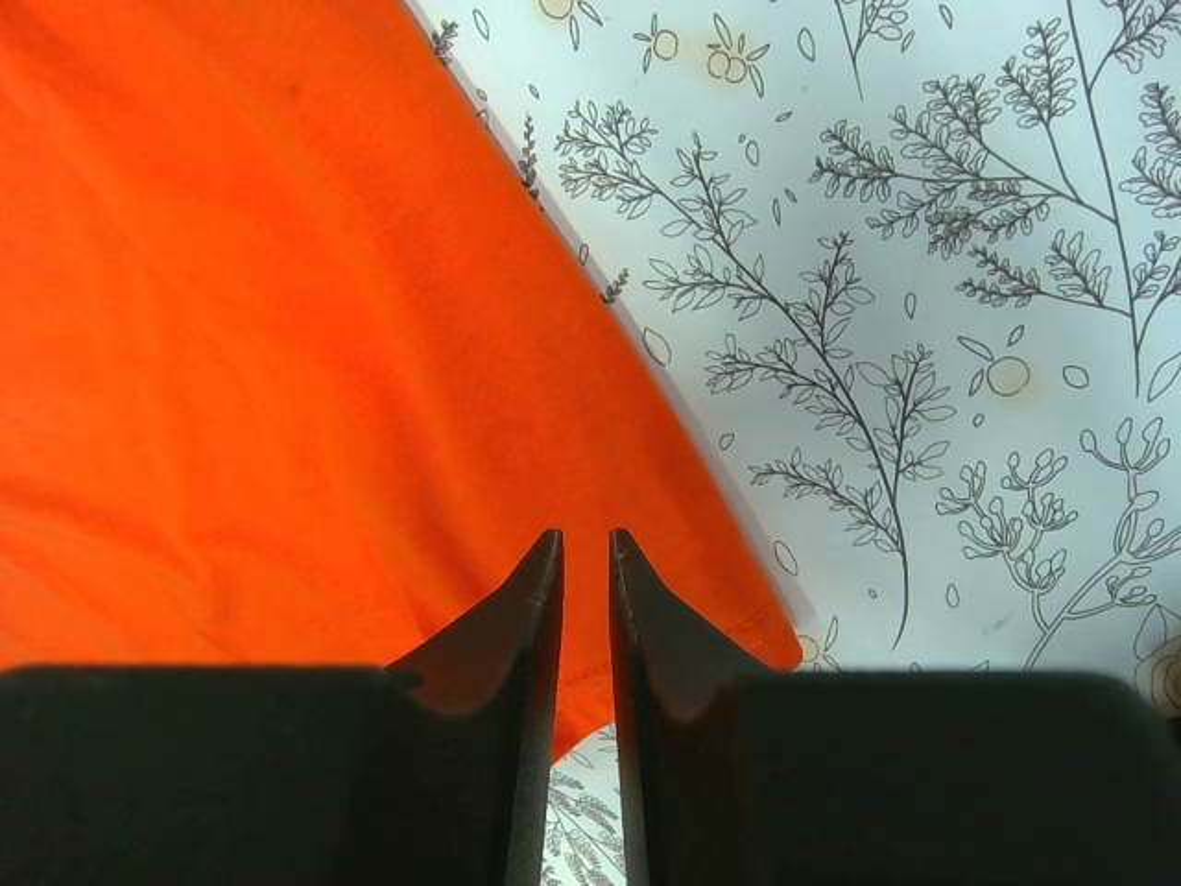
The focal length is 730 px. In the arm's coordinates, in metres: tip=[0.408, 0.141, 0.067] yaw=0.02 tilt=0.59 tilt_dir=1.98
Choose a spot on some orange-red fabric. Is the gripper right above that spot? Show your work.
Orange-red fabric: pixel (314, 370)
Going straight down, the gripper lands at: (634, 462)
Offset right in the picture ≈ -0.095 m
Offset up in the picture ≈ 0.021 m
Picture right, in the arm's axes = (cos(yaw), sin(yaw)) = (cos(0.02), sin(0.02)) = (1.000, 0.020)
Picture up, in the arm's axes = (-sin(yaw), cos(yaw)) = (-0.020, 1.000)
Move = offset right × picture right + offset up × picture up = -0.095 × (1.000, 0.020) + 0.021 × (-0.020, 1.000) = (-0.095, 0.019) m
Goal = tip + move = (0.408, 0.141) + (-0.095, 0.019) = (0.313, 0.160) m
Length of the move = √((-0.095)² + 0.019²) = 0.097 m
Lined up (within 0.02 m)? 0.097 ≥ 0.02, so no
